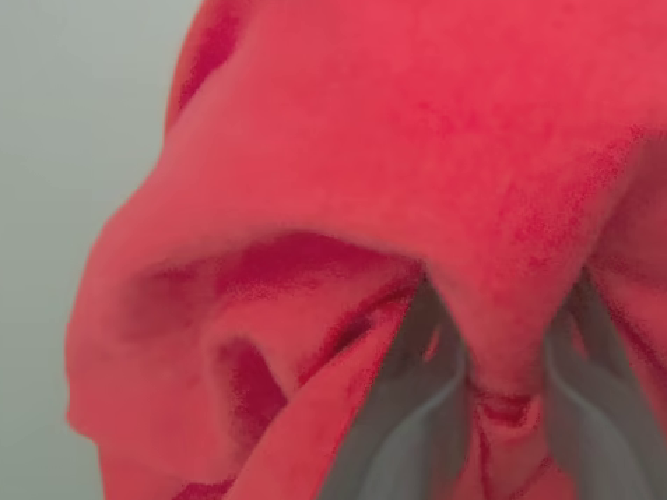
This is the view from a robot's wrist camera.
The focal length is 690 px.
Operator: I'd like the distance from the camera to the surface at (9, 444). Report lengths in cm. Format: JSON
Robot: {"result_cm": 53.2}
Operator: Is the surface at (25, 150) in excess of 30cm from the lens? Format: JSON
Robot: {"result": true}
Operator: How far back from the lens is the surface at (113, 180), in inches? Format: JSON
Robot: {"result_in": 21.8}
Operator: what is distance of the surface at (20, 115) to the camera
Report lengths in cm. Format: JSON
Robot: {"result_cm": 48.7}
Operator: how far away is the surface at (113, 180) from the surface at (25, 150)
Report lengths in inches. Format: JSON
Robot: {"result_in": 2.7}
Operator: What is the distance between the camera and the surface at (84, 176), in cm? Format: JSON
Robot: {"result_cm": 53.6}
